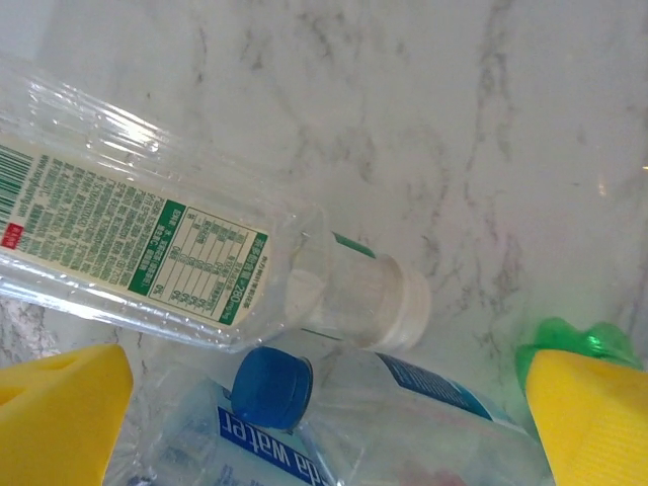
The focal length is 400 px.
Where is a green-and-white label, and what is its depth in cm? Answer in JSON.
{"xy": [88, 225], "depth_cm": 9.7}
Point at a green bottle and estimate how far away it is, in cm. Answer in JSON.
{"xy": [603, 341], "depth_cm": 20.9}
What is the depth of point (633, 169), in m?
0.24
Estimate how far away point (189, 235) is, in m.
0.11
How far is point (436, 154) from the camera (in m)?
0.19
